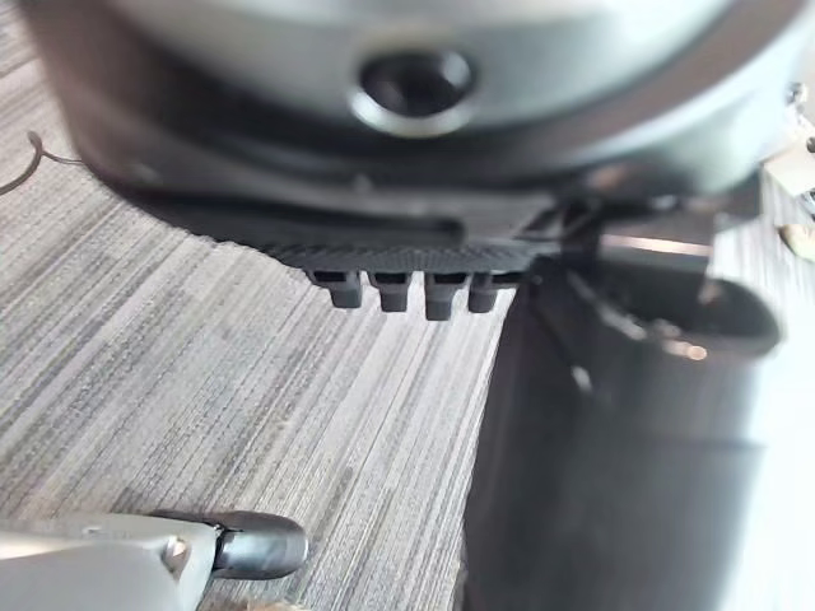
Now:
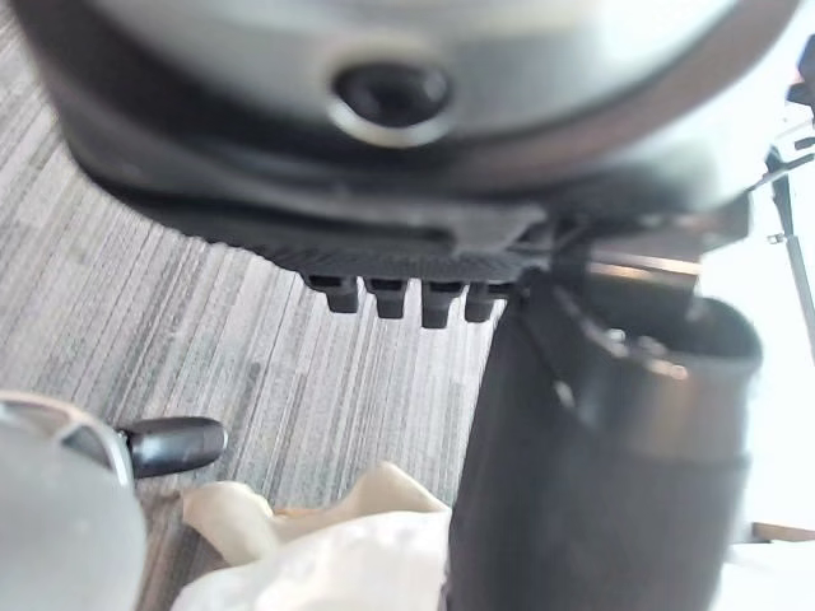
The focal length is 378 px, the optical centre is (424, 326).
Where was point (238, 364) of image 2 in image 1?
[333, 466]
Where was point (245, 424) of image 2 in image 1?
[325, 536]
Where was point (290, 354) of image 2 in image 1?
[383, 464]
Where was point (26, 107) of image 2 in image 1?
hidden
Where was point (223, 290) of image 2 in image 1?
[338, 386]
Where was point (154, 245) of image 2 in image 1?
[289, 330]
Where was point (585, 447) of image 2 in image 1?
moved
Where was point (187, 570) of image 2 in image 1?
out of view
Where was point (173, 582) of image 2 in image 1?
out of view
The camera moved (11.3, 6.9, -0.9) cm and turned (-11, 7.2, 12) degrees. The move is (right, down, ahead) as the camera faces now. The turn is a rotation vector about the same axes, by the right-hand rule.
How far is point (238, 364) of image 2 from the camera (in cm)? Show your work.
Same point in image 1: (333, 466)
Lens distortion: small
Corrected for the turn = (333, 466) rotated by (11, -7.2, -12) degrees = (311, 412)
Disparity in x = 311 − 238 = 73 px
Pixels from centre = 311 − 424 = -113 px
Depth = (focal length × move right − pixels from centre × move ahead) ÷ disparity = (378 × 11.3 − (-113) × (-0.9)) ÷ 73 = (4271.4 − 101.7) ÷ 73 = 4169.7 ÷ 73 = 57.1 cm
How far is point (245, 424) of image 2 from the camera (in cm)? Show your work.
Same point in image 1: (325, 536)
Lens distortion: small
Corrected for the turn = (325, 536) rotated by (11, -7.2, -12) degrees = (321, 474)
Disparity in x = 321 − 245 = 76 px
Pixels from centre = 321 − 424 = -103 px
Depth = (focal length × move right − pixels from centre × move ahead) ÷ disparity = (378 × 11.3 − (-103) × (-0.9)) ÷ 76 = (4271.4 − 92.7) ÷ 76 = 4178.7 ÷ 76 = 55.0 cm
